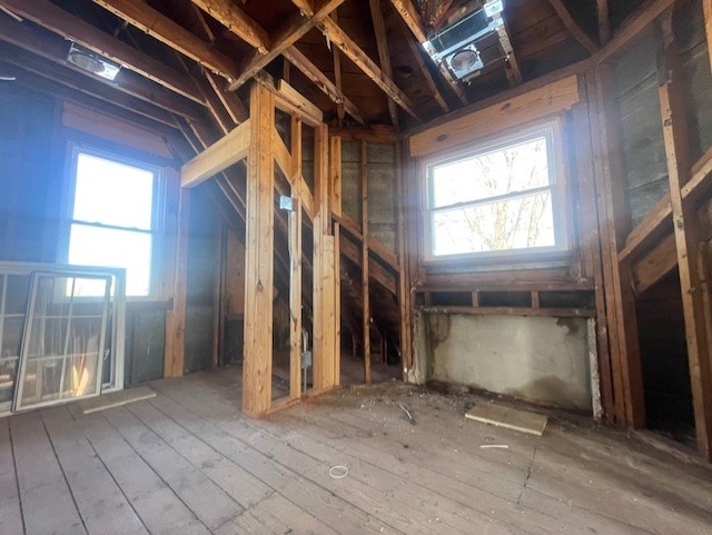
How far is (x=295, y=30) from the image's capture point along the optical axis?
1.89 meters

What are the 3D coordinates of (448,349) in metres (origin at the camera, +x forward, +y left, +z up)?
(2.88, -0.90, -0.80)

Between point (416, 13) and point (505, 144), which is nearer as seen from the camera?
point (416, 13)

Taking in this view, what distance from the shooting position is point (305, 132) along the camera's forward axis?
303 centimetres

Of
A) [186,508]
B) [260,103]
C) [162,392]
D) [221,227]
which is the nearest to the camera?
[186,508]

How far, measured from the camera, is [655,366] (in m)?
2.14

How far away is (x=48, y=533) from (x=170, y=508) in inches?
16.2

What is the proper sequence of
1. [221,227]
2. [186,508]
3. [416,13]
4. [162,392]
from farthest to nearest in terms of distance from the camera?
1. [221,227]
2. [162,392]
3. [416,13]
4. [186,508]

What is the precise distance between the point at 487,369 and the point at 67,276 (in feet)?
12.5

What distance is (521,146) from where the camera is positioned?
2.56m

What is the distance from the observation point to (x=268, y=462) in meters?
1.63

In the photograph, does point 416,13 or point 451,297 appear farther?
point 451,297

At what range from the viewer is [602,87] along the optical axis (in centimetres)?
212

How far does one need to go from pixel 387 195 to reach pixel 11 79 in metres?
3.25

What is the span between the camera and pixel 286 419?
2178 mm

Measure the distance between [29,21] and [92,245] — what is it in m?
1.71

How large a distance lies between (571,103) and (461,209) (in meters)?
1.09

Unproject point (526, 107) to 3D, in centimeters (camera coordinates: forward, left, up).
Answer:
(246, -140, 132)

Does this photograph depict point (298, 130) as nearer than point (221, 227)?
Yes

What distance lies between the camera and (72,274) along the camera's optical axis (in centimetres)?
264

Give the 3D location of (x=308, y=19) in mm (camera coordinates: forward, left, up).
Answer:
(1806, 286, 1501)

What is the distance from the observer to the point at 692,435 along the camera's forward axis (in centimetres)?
187

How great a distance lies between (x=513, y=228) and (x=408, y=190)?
1.07 m
